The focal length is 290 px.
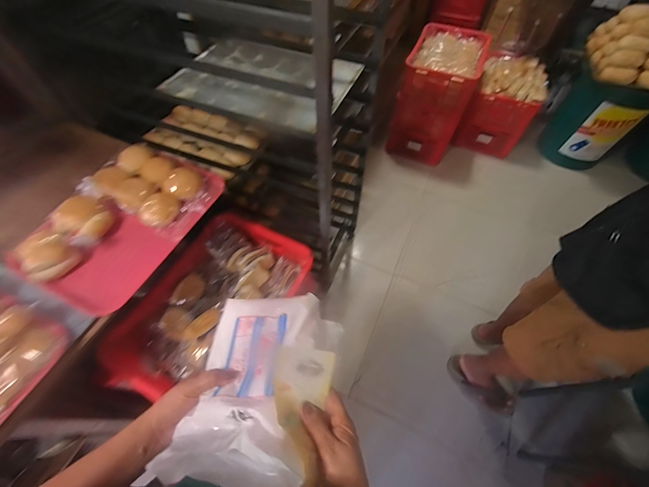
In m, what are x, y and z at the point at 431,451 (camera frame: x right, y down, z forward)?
(0.393, 0.766, 1.056)

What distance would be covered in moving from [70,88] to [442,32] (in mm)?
1698

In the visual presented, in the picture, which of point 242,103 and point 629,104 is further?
point 629,104

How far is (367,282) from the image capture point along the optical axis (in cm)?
140.1

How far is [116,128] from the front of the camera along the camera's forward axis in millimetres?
1117

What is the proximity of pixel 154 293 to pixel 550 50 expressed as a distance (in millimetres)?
2377

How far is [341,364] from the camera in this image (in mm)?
1189

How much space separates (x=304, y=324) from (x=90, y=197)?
1.910 ft

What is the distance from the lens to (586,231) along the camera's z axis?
62.1 centimetres

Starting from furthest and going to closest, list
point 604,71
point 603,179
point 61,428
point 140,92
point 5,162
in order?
point 603,179 > point 604,71 > point 140,92 > point 5,162 > point 61,428

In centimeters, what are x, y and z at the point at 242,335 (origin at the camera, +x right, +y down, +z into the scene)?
(-12.1, 13.6, 42.2)

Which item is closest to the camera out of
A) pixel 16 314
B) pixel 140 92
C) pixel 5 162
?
pixel 16 314

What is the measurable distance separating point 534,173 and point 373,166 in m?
0.892

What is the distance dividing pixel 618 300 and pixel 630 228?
0.447ft

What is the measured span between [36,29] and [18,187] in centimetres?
46.5

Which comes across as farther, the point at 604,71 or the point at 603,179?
the point at 603,179

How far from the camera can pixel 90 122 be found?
102.2cm

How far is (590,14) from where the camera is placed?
4.869ft

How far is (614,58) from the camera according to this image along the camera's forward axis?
4.031ft

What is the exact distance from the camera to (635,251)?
1.648 ft

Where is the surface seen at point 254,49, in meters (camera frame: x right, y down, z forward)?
(-0.201, -0.554, 0.820)

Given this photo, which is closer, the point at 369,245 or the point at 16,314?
the point at 16,314

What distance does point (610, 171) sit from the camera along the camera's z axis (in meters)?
1.598
